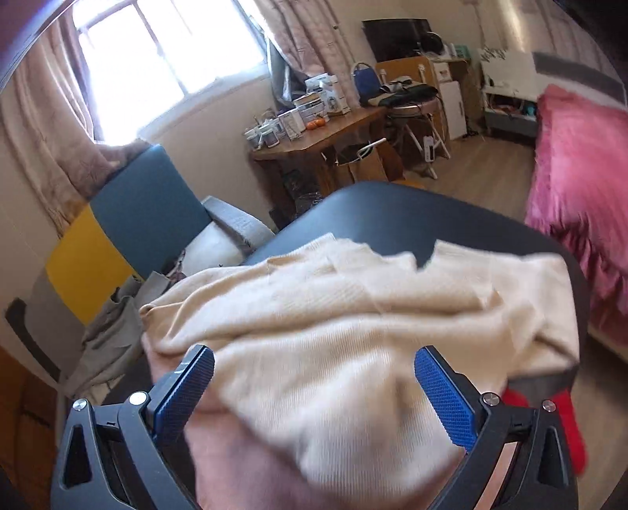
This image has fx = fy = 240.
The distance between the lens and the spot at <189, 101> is eighty-six centimetres.
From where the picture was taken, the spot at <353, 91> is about one hundred eight centimetres away.
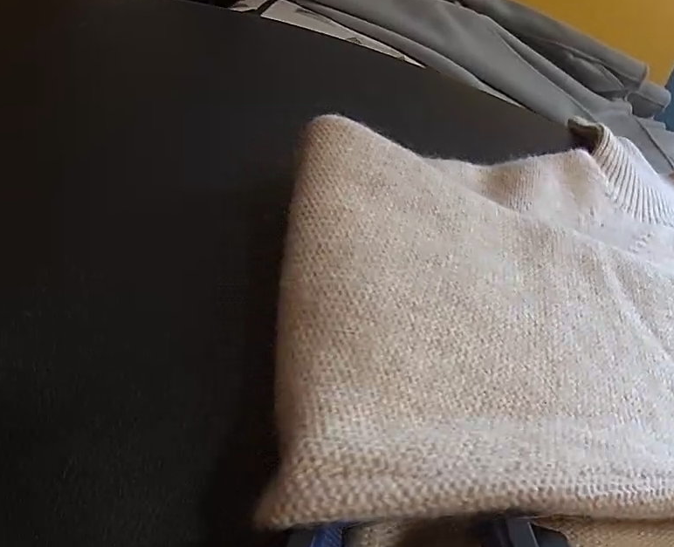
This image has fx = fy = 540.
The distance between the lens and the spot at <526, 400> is thirteen centimetres.
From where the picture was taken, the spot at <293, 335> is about fourteen centimetres away.
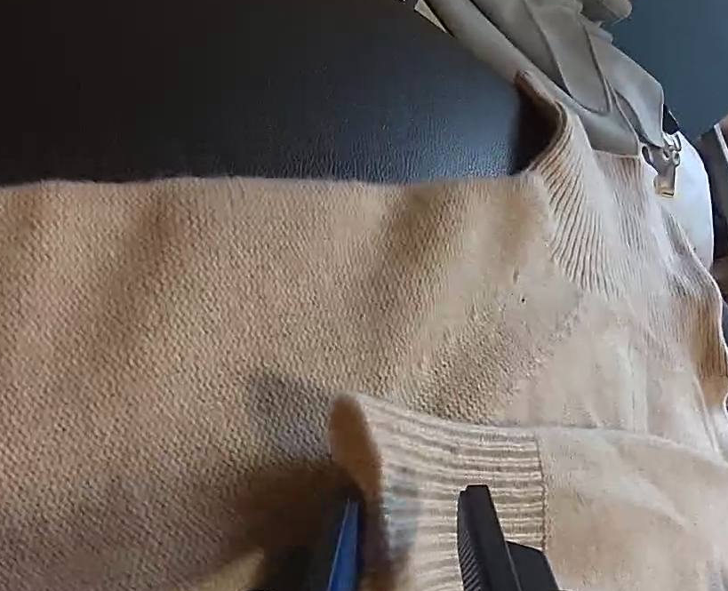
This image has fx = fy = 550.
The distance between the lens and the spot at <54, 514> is ten centimetres.
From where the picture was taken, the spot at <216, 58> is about eighteen centimetres away.
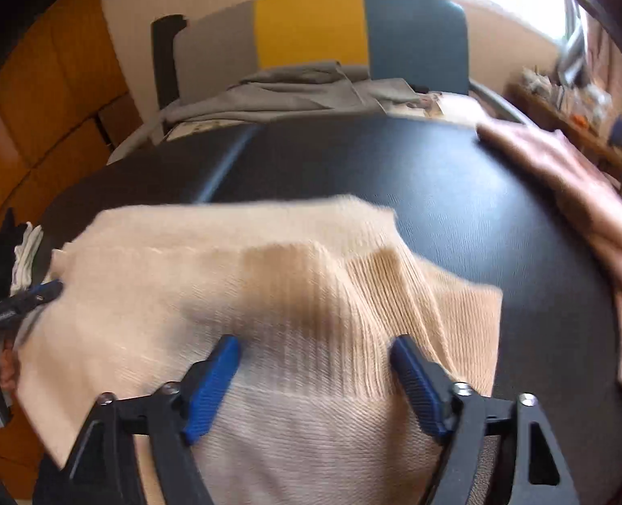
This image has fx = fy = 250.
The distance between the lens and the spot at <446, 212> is nineteen centimetres.
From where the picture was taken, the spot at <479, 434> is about four centimetres away.
